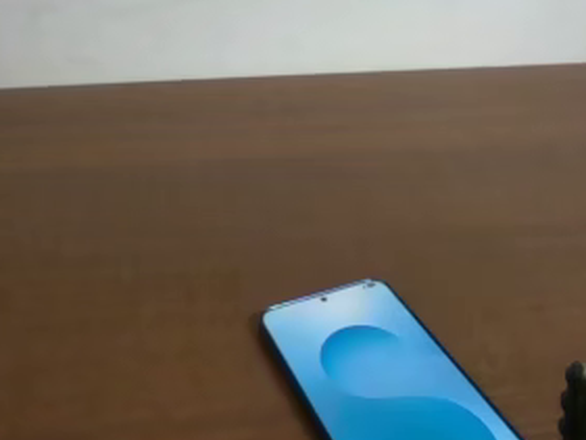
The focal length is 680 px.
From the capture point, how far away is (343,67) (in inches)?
25.40

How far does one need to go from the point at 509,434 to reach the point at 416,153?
267mm

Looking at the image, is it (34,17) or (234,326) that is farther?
(34,17)

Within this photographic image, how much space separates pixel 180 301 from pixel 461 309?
6.09 inches

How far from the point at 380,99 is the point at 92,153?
10.15 inches

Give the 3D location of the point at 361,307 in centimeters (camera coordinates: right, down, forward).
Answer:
(3.6, 4.6, 36.5)

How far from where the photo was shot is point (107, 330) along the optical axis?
35.5cm

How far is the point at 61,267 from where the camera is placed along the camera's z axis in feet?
1.293

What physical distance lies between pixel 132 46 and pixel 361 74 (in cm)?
21.9

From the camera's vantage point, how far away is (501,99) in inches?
24.25

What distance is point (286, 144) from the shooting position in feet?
1.742

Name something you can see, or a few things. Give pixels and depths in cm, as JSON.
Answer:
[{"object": "phone", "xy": [409, 434], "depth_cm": 30.2}]

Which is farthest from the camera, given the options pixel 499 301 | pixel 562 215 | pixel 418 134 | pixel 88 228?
pixel 418 134

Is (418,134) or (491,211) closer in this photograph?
(491,211)

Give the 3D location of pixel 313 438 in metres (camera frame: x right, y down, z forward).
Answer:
(0.009, 0.096, 0.305)

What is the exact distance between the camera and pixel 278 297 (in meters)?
0.382

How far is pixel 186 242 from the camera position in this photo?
0.421m

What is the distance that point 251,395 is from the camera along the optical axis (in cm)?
32.4
